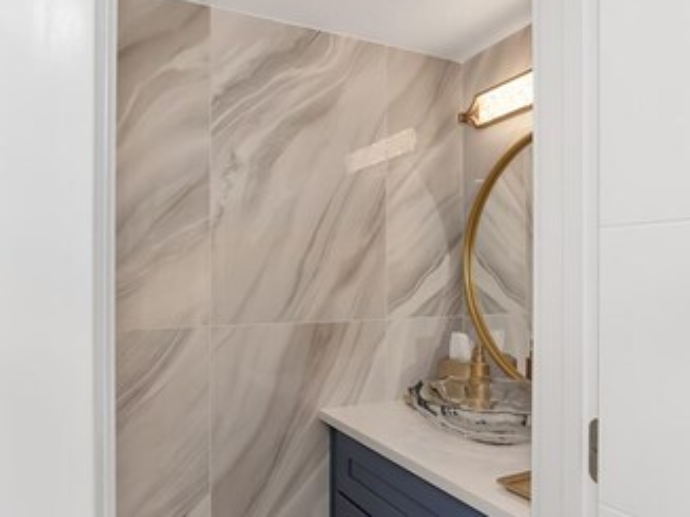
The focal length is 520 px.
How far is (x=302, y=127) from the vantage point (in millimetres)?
1647

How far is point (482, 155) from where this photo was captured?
5.87ft

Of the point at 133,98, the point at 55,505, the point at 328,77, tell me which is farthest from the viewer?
the point at 328,77

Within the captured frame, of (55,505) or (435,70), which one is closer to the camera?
(55,505)

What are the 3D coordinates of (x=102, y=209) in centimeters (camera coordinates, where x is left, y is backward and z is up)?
(14, -29, 3)

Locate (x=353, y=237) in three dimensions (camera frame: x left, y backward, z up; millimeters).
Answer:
(-21, -1697, 64)

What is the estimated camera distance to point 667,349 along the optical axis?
662mm

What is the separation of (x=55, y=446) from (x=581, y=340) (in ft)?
2.31

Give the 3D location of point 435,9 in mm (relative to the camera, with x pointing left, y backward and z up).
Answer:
(-259, -1592, 724)

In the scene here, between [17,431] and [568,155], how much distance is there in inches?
30.6

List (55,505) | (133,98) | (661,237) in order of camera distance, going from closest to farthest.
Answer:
(55,505)
(661,237)
(133,98)

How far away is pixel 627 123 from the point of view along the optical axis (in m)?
0.72

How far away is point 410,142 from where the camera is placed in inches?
71.7

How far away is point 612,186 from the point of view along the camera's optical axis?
734mm

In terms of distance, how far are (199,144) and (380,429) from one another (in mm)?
963

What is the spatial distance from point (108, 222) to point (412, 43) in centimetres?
167

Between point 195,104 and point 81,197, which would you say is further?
point 195,104

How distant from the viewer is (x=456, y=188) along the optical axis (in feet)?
6.20

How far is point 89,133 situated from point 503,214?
1539 mm

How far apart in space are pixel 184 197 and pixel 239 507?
3.02ft

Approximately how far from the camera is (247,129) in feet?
5.16

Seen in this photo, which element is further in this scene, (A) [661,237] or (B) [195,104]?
(B) [195,104]

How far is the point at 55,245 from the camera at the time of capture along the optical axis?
10.7 inches
